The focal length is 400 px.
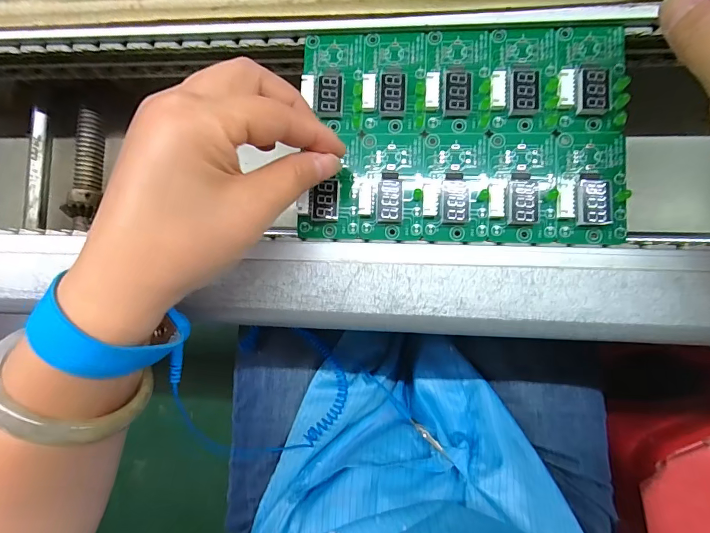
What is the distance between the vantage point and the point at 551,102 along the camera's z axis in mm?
228

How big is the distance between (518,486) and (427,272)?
0.714ft

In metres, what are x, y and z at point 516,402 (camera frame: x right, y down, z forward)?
(0.148, 0.124, 0.369)

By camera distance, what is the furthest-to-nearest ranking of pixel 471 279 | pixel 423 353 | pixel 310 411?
pixel 423 353 → pixel 310 411 → pixel 471 279

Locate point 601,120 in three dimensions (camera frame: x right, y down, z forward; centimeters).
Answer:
(13.8, -8.2, 22.6)

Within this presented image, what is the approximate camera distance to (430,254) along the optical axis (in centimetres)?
22.4

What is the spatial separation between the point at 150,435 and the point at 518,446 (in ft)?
3.596

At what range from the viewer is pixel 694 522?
453 mm

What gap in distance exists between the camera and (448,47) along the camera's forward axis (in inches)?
9.31

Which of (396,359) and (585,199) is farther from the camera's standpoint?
(396,359)

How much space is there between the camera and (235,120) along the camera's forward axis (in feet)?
0.516

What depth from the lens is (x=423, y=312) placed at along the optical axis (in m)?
0.217

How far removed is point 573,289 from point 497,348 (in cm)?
18.9

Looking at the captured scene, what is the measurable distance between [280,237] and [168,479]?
116.4 cm

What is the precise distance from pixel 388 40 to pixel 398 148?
0.218ft

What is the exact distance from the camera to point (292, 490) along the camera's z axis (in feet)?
1.138

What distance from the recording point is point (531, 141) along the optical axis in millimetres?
229

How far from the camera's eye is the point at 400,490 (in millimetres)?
313

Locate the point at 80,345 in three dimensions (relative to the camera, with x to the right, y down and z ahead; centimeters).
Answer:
(-10.8, 3.1, 15.6)

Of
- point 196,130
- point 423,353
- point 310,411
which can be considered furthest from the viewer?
point 423,353

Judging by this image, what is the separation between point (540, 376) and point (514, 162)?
228mm

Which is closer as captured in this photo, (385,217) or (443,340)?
(385,217)

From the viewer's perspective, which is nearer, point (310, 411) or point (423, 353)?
point (310, 411)
